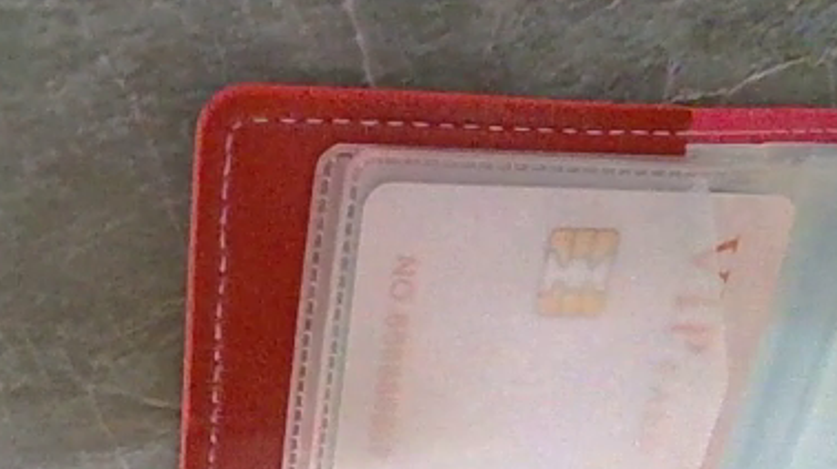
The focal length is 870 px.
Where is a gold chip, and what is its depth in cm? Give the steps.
Location: (579, 271)
Edges: (570, 315), (586, 226)
Size in pixels = sqrt((586 - 570)**2 + (315 - 226)**2) = 90 px
Actual size ~ 1.2 cm
Distance = focal length * actual size / size in pixels = 870 * 1.2 / 90 = 11.6 cm
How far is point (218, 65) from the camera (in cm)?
9.5
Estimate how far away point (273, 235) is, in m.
0.10
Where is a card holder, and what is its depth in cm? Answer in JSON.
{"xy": [244, 326], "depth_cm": 10.6}
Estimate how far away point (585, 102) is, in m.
0.11
